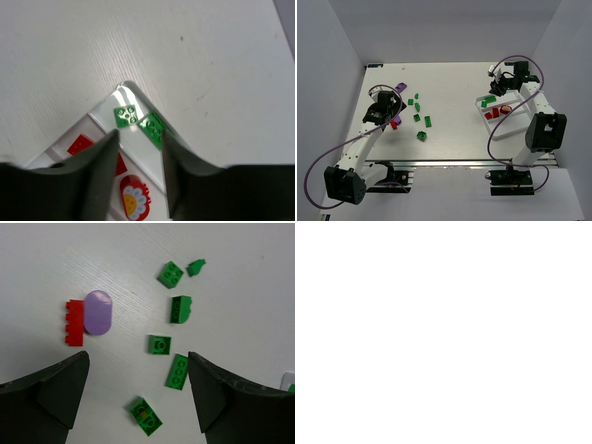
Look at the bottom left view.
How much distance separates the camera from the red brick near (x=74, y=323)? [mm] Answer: 246mm.
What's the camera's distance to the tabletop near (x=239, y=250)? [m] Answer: The depth is 0.367m.
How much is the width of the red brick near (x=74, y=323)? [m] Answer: Something like 0.021m.
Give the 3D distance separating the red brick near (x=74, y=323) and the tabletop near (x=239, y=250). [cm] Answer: Straight line: 35.3cm.
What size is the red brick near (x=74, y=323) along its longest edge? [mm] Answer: 63mm or so.
